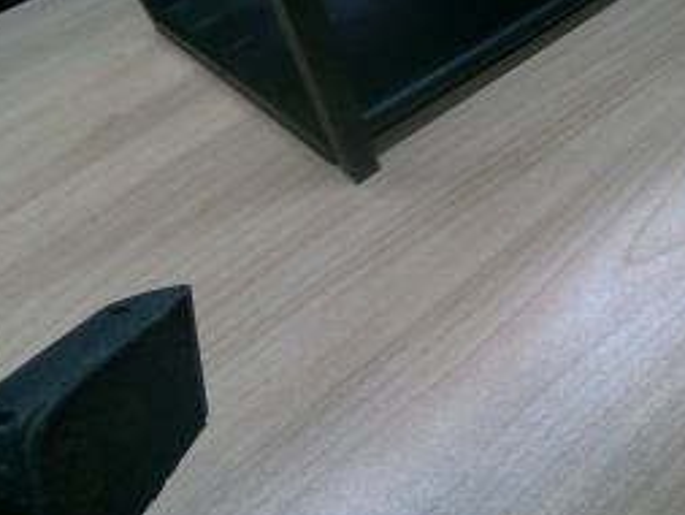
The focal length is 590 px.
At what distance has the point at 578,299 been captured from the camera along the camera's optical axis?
0.543 feet

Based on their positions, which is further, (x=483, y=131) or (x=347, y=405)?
(x=483, y=131)

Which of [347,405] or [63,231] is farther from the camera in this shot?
[63,231]

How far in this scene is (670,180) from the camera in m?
0.184

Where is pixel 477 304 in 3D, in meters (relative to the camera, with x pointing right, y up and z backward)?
(0.041, -0.014, -0.176)

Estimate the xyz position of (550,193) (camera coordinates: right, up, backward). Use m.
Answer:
(0.072, 0.022, -0.197)

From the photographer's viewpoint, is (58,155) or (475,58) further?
(58,155)

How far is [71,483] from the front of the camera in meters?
0.067

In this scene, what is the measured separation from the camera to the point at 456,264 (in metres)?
0.189

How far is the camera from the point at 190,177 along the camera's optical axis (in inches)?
10.68

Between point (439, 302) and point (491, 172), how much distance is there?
2.39 inches

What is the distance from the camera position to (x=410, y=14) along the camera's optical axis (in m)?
0.285

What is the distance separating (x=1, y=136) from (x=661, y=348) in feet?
1.185

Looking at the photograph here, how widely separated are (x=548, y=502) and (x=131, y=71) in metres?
0.338

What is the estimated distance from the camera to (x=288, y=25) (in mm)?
188

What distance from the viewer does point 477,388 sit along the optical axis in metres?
0.157

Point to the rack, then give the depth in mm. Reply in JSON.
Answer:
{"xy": [315, 58], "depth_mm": 195}

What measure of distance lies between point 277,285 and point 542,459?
0.352 ft
